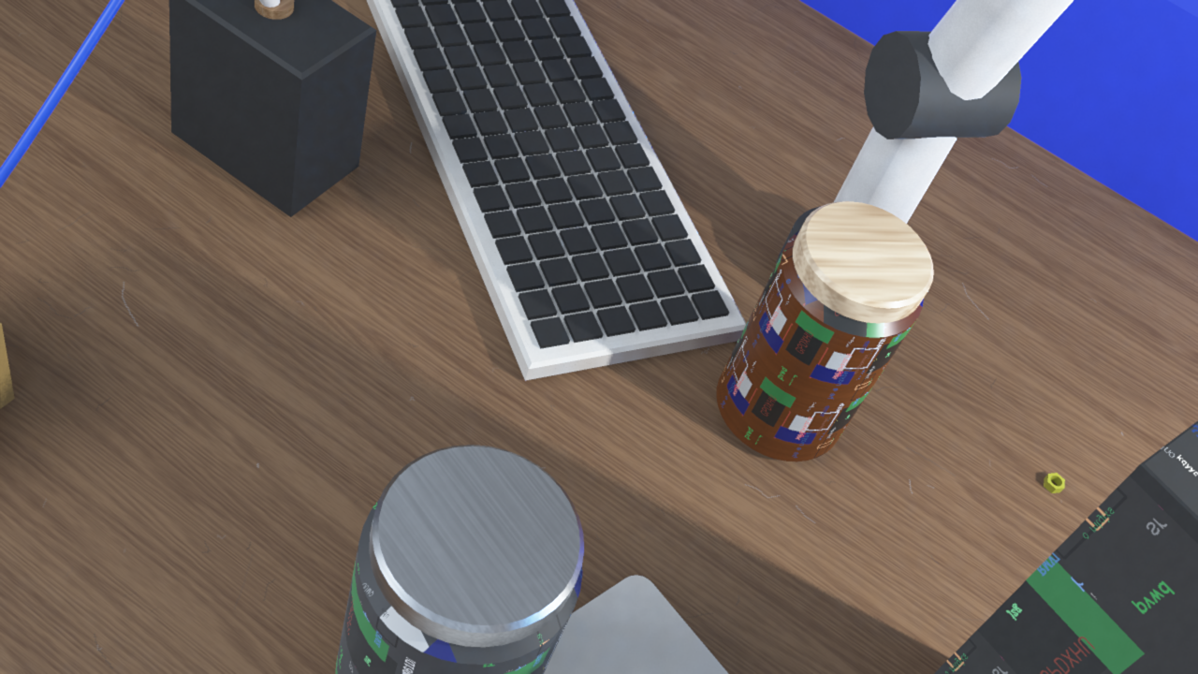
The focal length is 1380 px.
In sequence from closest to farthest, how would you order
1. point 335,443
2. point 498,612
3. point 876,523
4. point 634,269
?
1. point 498,612
2. point 335,443
3. point 876,523
4. point 634,269

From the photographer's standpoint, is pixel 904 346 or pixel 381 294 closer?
pixel 381 294

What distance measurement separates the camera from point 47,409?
0.64 m

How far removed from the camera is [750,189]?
0.84 metres

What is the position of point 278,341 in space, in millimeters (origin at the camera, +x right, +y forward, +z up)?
(-161, 691, -2)

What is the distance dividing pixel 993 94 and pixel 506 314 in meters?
0.27

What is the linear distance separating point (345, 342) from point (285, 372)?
0.117ft

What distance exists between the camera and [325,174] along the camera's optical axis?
744 millimetres

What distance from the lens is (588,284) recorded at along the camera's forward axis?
29.08 inches

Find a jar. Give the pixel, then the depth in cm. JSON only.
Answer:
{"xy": [824, 329], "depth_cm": 63.2}

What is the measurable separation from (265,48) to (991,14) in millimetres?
341

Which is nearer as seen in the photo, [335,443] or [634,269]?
[335,443]

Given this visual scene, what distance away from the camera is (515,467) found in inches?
20.41

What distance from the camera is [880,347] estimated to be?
0.64 m

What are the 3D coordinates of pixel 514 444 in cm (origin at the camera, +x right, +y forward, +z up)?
(-4.2, 68.5, -5.3)

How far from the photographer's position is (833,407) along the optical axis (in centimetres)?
67.4

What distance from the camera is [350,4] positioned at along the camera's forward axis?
33.80 inches

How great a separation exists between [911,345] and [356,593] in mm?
397
